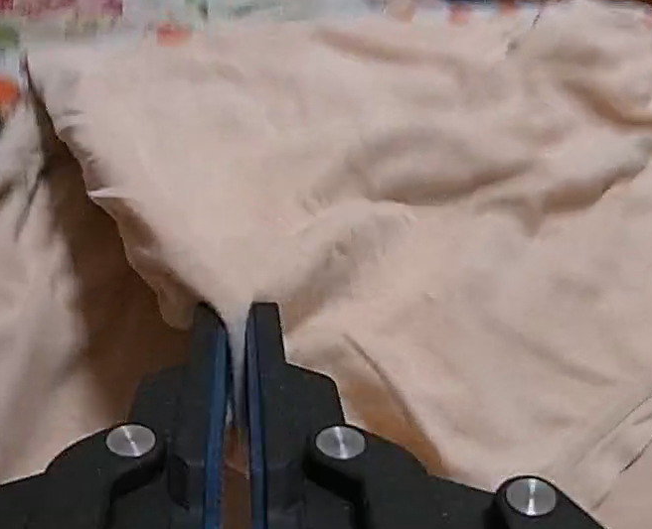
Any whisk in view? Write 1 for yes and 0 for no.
0
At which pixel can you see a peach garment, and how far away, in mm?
(452, 202), 252 millimetres
